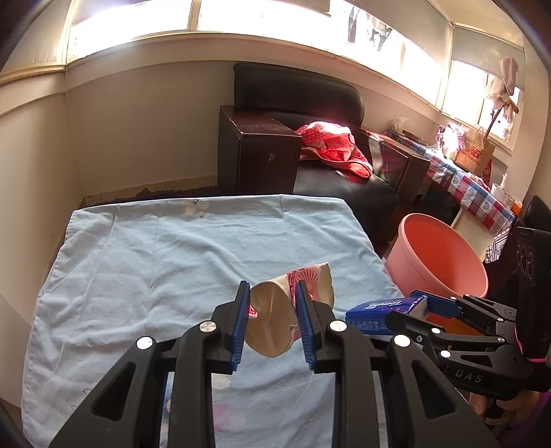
the light blue cloth at pixel (172, 262) z distance from camera = 252mm
the red cloth at pixel (330, 144) z distance from camera = 900mm
the black armchair at pixel (310, 103) z distance from camera = 977mm
the squashed paper cup at pixel (275, 321) z distance from camera = 119mm
the dark wooden armrest box at pixel (261, 151) z distance from camera = 556mm
the spot at pixel (229, 396) z distance from camera = 146mm
the spot at pixel (174, 149) distance to camera = 1078mm
estimated depth of the spot at pixel (418, 108) = 1399mm
